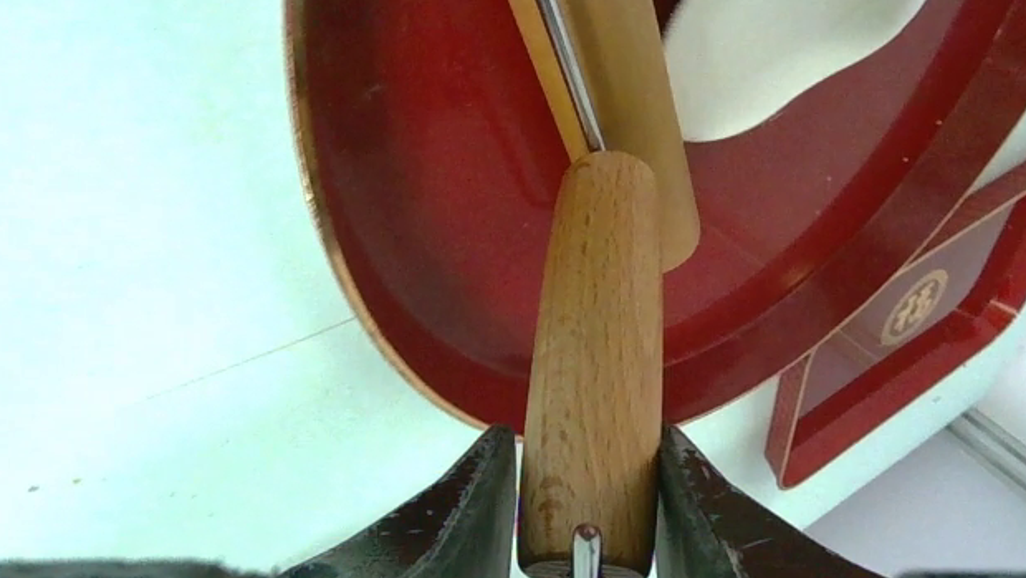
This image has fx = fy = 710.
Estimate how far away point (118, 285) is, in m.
0.15
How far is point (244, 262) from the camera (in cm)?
16.9
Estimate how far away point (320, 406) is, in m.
0.21
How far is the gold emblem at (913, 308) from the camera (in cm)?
41.4
